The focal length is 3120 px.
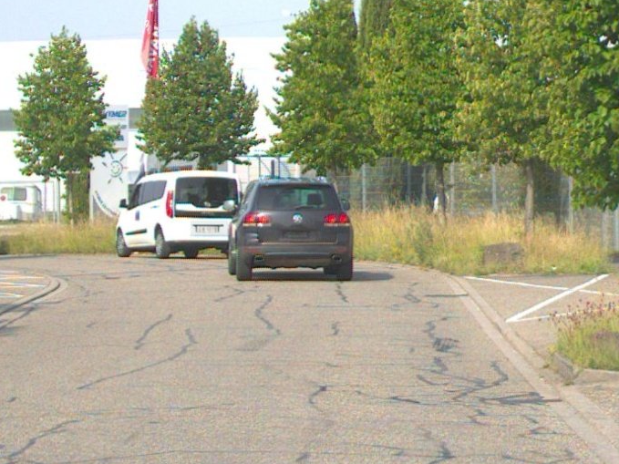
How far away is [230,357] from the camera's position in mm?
29703

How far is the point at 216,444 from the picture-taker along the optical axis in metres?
20.0

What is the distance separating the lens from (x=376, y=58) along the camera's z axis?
68551 millimetres

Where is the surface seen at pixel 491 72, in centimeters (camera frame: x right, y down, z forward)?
(311, -271, 5338)

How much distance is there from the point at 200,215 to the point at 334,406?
4159 centimetres

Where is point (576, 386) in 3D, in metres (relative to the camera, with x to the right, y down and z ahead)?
(2.22, 1.27, 25.89)

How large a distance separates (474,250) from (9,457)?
3545cm

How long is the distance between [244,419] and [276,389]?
311 cm

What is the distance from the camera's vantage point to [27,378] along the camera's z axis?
27.6 metres

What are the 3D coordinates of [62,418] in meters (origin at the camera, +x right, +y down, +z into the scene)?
(-1.79, 1.35, 22.70)

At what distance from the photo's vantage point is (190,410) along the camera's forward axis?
2337 cm

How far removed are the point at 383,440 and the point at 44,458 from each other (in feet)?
8.05

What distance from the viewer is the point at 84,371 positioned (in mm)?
28737

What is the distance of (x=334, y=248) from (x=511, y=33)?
17.9 feet

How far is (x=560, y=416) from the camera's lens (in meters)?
22.8

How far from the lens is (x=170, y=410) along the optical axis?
76.9 ft

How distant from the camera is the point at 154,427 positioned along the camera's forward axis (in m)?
21.6
